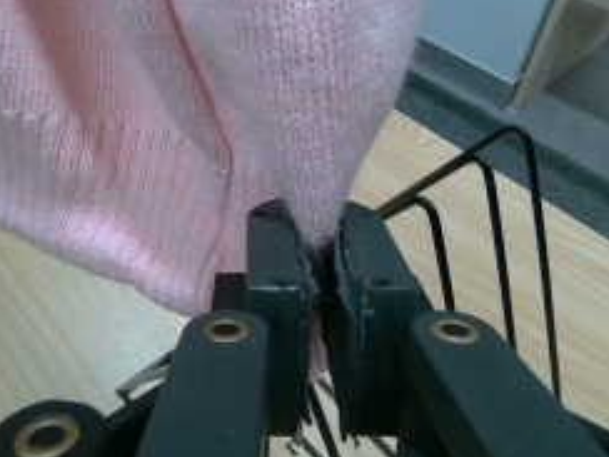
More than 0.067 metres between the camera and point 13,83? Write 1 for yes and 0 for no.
1
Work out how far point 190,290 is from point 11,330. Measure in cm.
Somewhere around 24.1 centimetres.
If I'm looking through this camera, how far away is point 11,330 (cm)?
Around 33.0 centimetres.
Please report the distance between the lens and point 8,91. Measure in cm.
About 11.8 centimetres from the camera.
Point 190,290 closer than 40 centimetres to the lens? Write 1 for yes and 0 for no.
1
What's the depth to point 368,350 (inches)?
3.1 inches.
